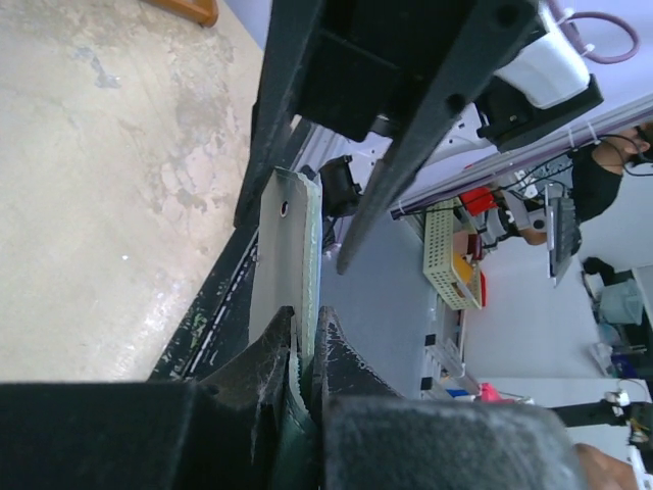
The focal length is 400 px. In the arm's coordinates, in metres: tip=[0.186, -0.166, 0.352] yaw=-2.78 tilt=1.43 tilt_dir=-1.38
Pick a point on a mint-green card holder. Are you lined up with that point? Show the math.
Mint-green card holder: at (302, 245)
Where the gripper would land if lowered vertically: (23, 405)
Error right in the picture: about -0.020 m, after correcting for the viewing angle (in raw pixels, the point is right of the landing spot)
Error up in the picture: about 0.015 m
Picture right, in the arm's axes = (cos(yaw), sin(yaw)) = (cos(-2.78), sin(-2.78)) = (-0.935, -0.354)
Picture up, in the arm's axes = (-sin(yaw), cos(yaw)) = (0.354, -0.935)
Move = error right * picture right + error up * picture up = -0.020 * (-0.935, -0.354) + 0.015 * (0.354, -0.935) = (0.024, -0.007) m
New position = tip + move = (0.186, -0.166) + (0.024, -0.007) = (0.210, -0.173) m
Distance to move = sqrt(0.024^2 + (-0.007)^2) = 0.025 m
Lined up (within 0.02 m)? 0.025 >= 0.02, so no
